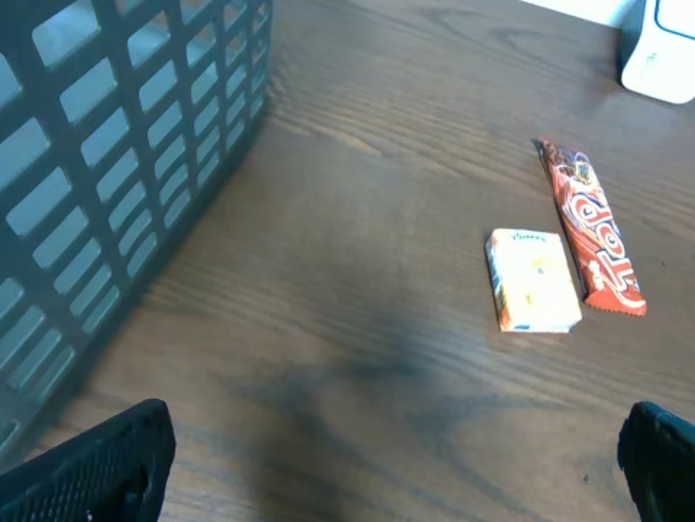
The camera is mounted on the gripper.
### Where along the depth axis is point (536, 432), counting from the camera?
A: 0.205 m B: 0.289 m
B

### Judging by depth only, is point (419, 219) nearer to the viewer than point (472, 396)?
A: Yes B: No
B

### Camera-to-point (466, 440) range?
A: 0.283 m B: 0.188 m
A

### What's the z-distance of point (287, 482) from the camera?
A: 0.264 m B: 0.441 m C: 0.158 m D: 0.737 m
A

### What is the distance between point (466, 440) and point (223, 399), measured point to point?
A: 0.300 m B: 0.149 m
B

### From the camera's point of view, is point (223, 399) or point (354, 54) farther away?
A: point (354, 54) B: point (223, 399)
A

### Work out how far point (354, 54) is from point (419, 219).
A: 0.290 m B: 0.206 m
B

